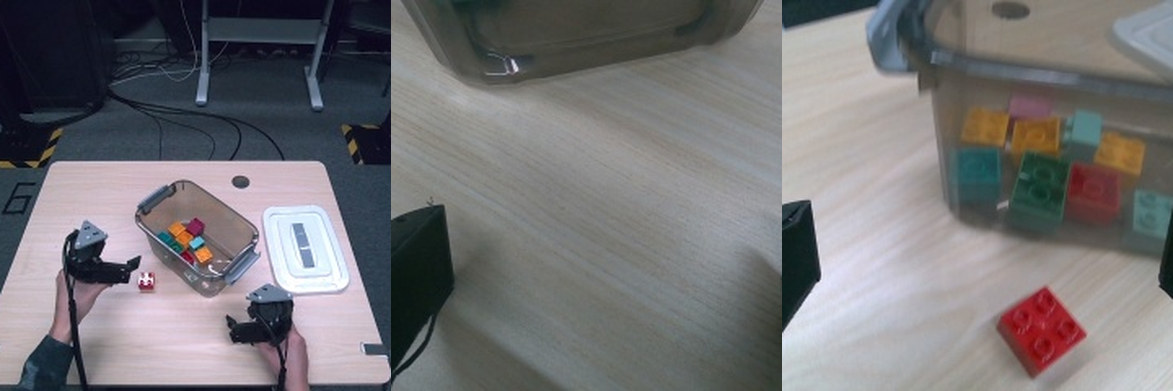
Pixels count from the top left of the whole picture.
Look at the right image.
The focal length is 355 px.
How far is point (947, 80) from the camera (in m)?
0.129
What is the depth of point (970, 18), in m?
0.248
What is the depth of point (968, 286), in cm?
21.0
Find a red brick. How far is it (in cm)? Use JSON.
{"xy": [1040, 328], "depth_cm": 17.8}
